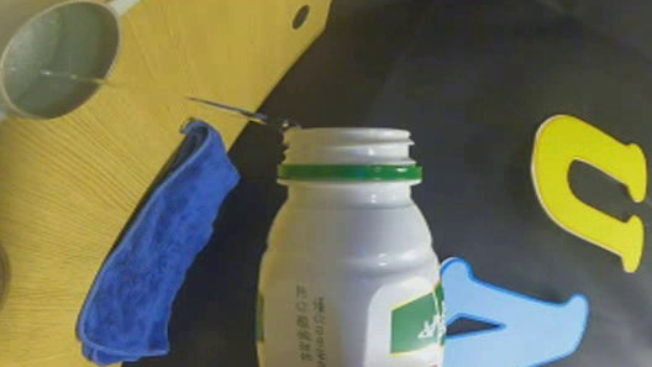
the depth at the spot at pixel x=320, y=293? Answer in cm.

Around 9.3 cm.

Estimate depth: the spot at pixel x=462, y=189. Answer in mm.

Around 585 mm.

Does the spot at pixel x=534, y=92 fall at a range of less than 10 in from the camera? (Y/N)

N.

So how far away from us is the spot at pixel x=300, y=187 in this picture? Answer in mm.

Around 104 mm.

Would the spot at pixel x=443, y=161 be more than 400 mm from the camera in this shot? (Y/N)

Y.

